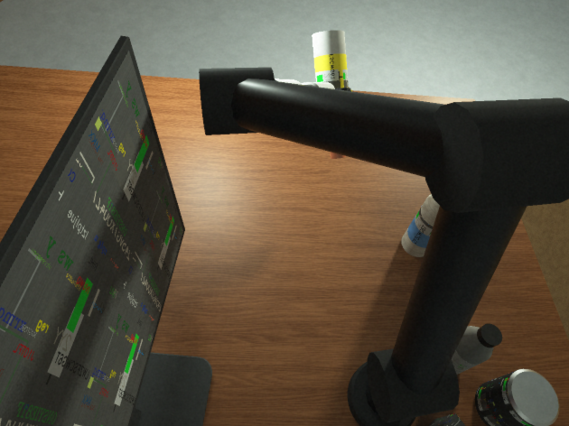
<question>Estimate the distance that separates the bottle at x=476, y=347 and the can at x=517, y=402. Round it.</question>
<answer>3 inches</answer>
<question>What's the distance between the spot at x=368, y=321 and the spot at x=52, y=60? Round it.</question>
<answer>88 inches</answer>
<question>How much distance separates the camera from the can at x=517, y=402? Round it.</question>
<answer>21 inches</answer>
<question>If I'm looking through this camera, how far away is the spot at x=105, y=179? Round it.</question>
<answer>14 inches</answer>
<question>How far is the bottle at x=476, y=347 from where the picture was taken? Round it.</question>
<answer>22 inches</answer>
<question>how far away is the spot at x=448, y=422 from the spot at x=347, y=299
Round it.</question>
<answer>10 inches</answer>
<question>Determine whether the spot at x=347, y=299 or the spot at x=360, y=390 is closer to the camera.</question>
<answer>the spot at x=360, y=390</answer>
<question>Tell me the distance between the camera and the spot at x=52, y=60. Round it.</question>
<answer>84 inches</answer>
